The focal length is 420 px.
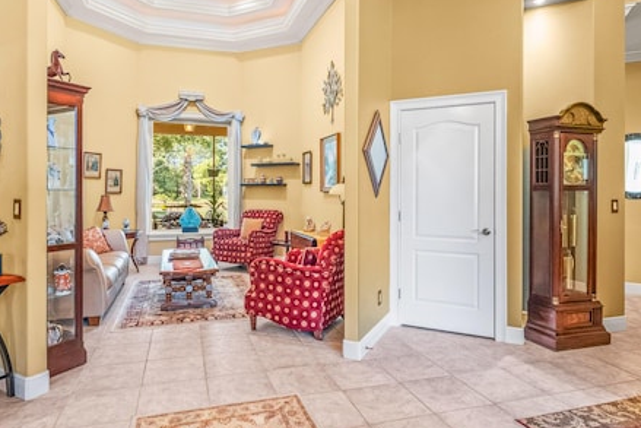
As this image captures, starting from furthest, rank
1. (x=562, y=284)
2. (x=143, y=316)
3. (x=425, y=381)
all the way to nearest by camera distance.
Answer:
(x=143, y=316) → (x=562, y=284) → (x=425, y=381)

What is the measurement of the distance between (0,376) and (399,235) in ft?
11.2

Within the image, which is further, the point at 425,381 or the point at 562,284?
the point at 562,284

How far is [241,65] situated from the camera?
7.82 metres

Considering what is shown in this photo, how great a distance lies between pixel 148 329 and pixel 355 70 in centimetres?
316

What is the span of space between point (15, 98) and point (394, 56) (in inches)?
127

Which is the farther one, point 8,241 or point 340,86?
point 340,86

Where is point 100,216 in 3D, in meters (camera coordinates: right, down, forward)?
(-3.69, 0.04, 6.86)

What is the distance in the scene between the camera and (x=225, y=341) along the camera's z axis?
12.7 feet

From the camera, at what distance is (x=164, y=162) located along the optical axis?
25.8 feet

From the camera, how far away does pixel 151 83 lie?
734cm

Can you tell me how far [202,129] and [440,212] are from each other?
18.0ft

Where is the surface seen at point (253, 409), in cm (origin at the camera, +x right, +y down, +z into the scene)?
(-43, 122, 266)

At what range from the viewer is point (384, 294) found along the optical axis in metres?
4.14

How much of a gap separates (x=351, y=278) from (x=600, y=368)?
2030 mm

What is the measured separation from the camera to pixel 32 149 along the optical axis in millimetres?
2711

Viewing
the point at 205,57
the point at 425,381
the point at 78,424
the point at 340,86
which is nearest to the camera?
the point at 78,424

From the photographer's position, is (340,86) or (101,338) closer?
(101,338)

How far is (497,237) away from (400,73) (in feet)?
5.90

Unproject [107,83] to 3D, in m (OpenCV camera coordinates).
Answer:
(-3.58, -2.18, 6.81)

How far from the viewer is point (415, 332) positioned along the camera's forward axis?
4.14 metres

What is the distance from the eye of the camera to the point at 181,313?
184 inches

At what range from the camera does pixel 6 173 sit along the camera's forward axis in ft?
9.11
